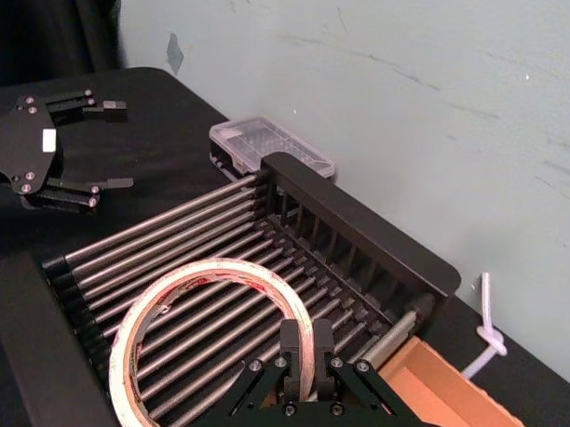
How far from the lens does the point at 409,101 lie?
33.4 cm

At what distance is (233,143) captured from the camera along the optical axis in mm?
461

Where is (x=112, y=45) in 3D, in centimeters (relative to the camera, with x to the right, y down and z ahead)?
(-44.5, -43.5, 95.2)

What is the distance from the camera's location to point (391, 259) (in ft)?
0.913

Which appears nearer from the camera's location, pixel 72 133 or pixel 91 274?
pixel 91 274

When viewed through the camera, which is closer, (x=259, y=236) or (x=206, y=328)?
(x=206, y=328)

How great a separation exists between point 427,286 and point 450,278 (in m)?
0.019

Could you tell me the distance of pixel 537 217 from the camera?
28.0 centimetres

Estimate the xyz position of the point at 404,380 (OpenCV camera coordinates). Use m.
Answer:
(0.097, 0.135, 0.292)

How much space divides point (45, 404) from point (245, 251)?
8.27 inches

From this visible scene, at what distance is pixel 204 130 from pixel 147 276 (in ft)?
1.000

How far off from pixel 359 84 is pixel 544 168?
187 mm

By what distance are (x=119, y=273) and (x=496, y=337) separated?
0.334m

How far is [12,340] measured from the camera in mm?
210

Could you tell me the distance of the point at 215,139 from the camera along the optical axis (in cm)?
47.2

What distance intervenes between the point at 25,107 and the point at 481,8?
0.351 meters

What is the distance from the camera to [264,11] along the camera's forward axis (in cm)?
44.9

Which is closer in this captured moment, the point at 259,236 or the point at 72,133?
the point at 259,236

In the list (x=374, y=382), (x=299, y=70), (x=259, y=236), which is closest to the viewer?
(x=374, y=382)

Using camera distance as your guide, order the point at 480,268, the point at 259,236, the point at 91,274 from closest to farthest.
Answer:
the point at 91,274
the point at 480,268
the point at 259,236

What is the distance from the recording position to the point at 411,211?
14.87 inches

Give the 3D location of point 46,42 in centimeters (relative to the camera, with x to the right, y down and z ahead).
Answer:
(-51.4, -36.9, 79.7)

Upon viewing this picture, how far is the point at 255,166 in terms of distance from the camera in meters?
0.419
